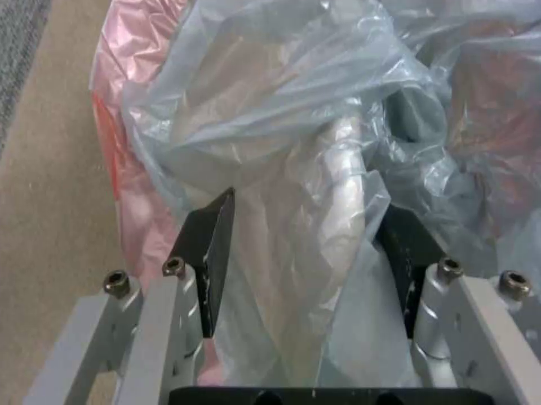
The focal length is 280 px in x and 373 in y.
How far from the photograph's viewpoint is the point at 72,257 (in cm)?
28.9

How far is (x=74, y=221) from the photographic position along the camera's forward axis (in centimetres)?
29.8

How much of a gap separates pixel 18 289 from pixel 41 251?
3.2 centimetres

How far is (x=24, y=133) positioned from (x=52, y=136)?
0.086 feet

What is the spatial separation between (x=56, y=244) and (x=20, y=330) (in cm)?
6.6

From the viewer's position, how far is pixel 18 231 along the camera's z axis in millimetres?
283

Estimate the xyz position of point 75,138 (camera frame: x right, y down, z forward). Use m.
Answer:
(-0.228, -0.054, 0.322)

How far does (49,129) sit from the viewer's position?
316mm

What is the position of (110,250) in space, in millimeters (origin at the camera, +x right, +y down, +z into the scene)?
(-175, 41, 302)

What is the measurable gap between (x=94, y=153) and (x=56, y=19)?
14.3cm

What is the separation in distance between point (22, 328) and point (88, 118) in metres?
0.181

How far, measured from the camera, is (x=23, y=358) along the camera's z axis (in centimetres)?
26.3

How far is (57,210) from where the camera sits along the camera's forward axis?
29.7cm

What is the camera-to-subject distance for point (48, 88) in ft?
1.065

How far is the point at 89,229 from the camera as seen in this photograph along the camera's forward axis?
0.300m

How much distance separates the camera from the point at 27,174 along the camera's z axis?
0.300 metres

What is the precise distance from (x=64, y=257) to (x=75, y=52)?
194 mm

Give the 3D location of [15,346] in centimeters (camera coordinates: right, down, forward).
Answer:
(-24.3, 10.5, 26.3)
